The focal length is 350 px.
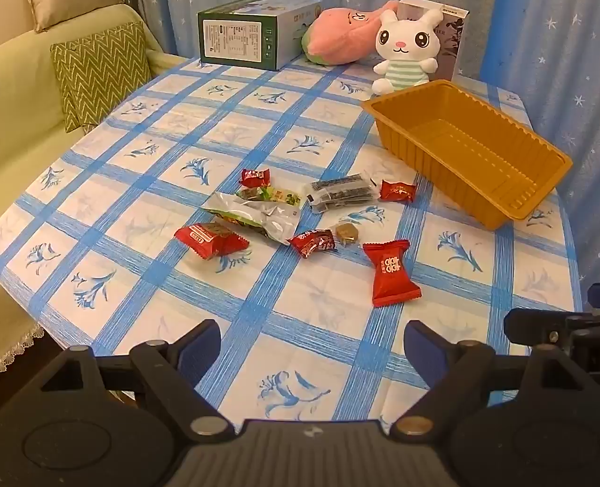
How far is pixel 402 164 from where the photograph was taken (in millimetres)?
482

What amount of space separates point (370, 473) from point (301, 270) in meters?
0.316

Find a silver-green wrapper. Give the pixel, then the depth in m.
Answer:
[255, 218], 0.382 m

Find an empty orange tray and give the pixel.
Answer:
(420, 105)

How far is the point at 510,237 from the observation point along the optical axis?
39.4cm

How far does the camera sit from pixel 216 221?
1.342 ft

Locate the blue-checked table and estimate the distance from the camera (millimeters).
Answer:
(302, 318), 326 millimeters

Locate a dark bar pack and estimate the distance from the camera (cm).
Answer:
(340, 191), 41.1 cm

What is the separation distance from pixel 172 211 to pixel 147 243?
0.055 metres

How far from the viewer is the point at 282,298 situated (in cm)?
34.1

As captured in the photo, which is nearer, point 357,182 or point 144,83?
point 357,182

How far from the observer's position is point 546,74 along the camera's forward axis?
625mm

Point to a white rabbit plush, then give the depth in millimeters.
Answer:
(404, 49), 541 millimeters

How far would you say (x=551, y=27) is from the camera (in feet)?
1.786

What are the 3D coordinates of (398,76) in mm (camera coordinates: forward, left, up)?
(573, -177, 305)

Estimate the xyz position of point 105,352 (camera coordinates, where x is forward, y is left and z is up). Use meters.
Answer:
(0.295, 0.191, -0.106)

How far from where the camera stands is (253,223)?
1.240 feet

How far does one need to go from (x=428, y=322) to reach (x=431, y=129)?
0.360 m

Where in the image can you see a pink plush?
(345, 35)

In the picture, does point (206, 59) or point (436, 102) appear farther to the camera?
point (206, 59)

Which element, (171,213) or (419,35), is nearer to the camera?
(171,213)

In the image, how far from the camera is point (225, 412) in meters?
0.267

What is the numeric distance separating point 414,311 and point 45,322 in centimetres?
39.7
